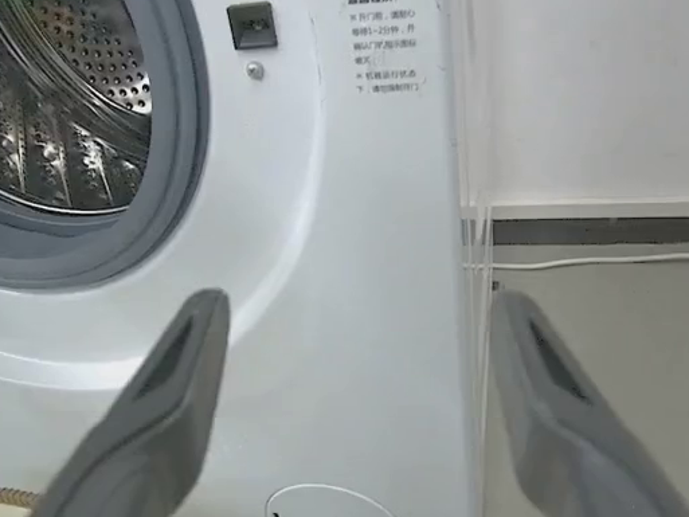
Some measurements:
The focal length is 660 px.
58 cm: is the spot at 15,18 farther than that from the camera?
1. Yes
2. No

2

29 cm: is the spot at 344,490 farther than that from the camera?
1. Yes
2. No

1

200 cm: is the spot at 564,220 farther than that from the camera?
1. No
2. Yes

1

30 cm: is the spot at 427,437 farther than that from the camera?
1. No
2. Yes

2

80 cm: is the spot at 325,400 farther than that from the camera?
1. No
2. Yes

1

5 cm: is the spot at 165,412 farther than that from the camera?
1. No
2. Yes

2

